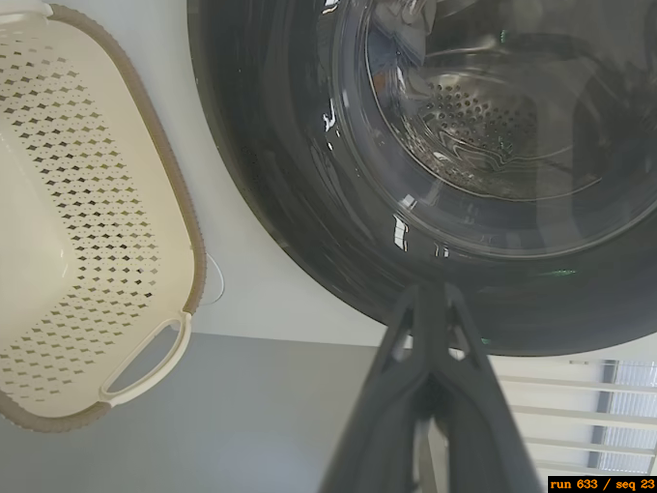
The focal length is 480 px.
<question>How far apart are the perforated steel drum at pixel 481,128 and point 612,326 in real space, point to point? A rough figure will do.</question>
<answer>19 centimetres</answer>
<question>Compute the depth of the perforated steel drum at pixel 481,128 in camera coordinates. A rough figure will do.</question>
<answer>37 centimetres</answer>
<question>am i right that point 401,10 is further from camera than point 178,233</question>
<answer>no</answer>
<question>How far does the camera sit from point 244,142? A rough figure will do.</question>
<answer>39 centimetres</answer>
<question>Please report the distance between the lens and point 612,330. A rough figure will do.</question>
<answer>35 centimetres</answer>
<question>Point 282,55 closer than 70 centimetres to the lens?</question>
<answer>yes</answer>
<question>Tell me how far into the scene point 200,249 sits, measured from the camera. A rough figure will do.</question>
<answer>51 centimetres</answer>
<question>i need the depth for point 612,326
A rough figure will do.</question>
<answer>35 centimetres</answer>
